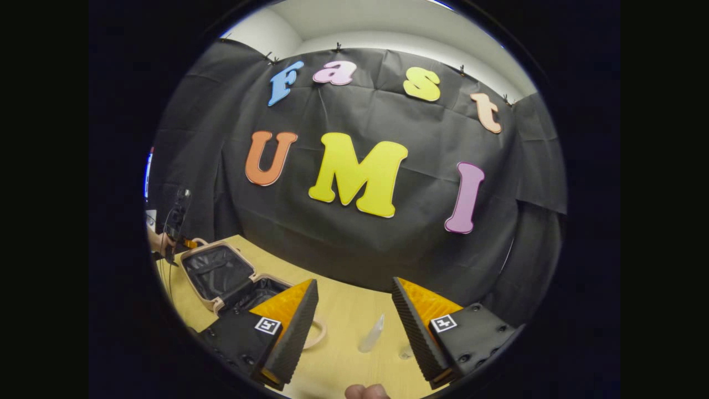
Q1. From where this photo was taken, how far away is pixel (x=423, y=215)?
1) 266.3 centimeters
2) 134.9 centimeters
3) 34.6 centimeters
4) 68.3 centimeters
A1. 4) 68.3 centimeters

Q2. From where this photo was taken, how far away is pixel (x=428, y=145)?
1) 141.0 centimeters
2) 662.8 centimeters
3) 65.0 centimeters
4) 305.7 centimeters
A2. 3) 65.0 centimeters

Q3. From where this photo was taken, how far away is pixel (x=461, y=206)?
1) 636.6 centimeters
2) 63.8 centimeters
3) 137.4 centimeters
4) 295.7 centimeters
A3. 2) 63.8 centimeters

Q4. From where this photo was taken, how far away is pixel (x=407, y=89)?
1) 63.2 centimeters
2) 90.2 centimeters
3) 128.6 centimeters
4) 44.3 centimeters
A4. 1) 63.2 centimeters

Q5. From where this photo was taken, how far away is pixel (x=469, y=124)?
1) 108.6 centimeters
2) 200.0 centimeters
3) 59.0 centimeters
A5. 3) 59.0 centimeters

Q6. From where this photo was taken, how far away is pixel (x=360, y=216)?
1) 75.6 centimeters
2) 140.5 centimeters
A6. 1) 75.6 centimeters

